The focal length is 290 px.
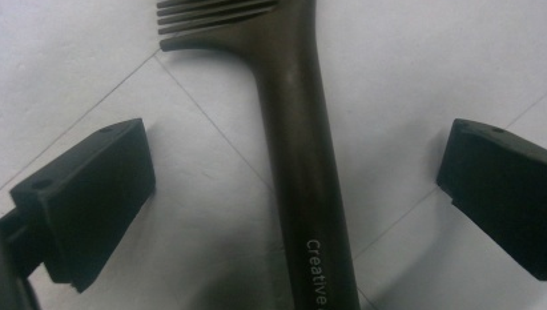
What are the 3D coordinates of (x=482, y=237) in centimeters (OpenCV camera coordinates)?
(7.1, 2.8, 9.6)

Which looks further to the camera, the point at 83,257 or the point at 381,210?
the point at 381,210

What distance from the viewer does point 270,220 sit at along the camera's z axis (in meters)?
0.10

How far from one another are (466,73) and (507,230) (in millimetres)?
53

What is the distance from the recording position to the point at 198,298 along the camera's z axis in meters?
0.10

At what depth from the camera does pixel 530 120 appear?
94mm

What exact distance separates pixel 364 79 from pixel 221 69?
1.80 inches

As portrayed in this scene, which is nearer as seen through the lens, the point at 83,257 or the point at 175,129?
the point at 83,257

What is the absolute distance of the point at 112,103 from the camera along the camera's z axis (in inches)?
3.66

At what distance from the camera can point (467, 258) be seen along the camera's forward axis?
97mm

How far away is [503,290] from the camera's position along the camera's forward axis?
98mm

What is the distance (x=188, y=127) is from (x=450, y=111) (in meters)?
0.09

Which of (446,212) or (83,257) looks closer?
(83,257)

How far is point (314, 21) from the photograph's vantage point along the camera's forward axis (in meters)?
0.09

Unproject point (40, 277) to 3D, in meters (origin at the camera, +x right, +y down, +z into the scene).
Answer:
(-0.074, 0.039, 0.092)

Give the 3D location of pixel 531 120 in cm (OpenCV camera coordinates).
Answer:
(8.5, -1.1, 9.4)

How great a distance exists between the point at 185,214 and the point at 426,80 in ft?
0.29

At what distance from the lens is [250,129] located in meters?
0.09

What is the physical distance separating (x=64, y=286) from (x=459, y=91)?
0.14 m

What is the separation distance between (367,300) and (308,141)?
0.199 feet

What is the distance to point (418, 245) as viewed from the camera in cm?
9.6
